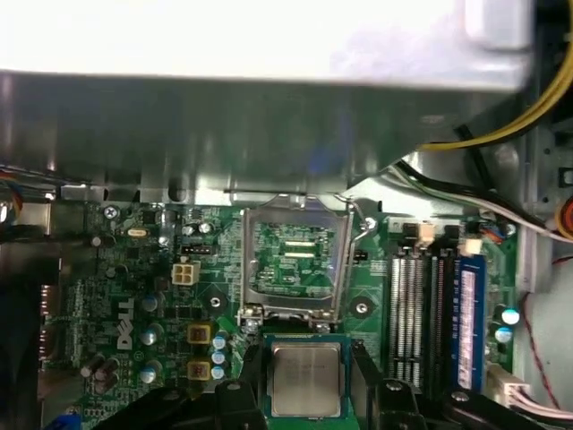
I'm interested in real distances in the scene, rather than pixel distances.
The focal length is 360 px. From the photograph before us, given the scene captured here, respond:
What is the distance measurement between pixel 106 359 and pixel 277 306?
9.3 cm

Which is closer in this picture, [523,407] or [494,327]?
[523,407]

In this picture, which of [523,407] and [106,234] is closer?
[523,407]

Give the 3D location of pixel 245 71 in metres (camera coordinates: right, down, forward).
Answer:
(-0.005, -0.018, 0.042)

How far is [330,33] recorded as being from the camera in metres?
0.041

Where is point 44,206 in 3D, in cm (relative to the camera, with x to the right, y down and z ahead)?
(-10.7, -0.6, 15.5)

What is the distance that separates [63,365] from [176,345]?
0.193ft

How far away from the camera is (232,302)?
7.16 inches

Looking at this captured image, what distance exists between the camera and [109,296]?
0.597 ft

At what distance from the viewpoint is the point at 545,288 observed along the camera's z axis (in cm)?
18.7

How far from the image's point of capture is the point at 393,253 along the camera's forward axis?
180 mm

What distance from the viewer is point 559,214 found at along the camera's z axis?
16.2 centimetres

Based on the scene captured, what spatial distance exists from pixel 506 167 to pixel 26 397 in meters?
0.245

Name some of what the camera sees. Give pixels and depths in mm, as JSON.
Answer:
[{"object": "green motherboard", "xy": [133, 296], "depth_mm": 182}, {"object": "cpu", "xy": [307, 375], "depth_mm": 147}, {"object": "socket", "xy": [294, 259], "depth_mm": 182}]

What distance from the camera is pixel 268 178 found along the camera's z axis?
13.5cm

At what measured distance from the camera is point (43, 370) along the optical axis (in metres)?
0.174

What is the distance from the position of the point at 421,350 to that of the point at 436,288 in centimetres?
3.2

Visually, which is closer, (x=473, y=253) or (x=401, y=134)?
(x=401, y=134)
